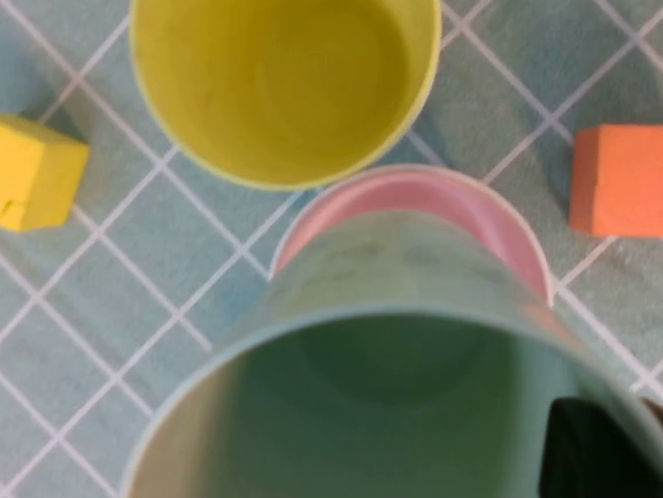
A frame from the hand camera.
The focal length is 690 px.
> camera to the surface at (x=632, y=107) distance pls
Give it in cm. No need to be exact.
26
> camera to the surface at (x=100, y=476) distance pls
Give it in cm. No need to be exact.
31
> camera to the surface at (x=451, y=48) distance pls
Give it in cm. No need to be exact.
27
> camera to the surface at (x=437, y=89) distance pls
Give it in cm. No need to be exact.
27
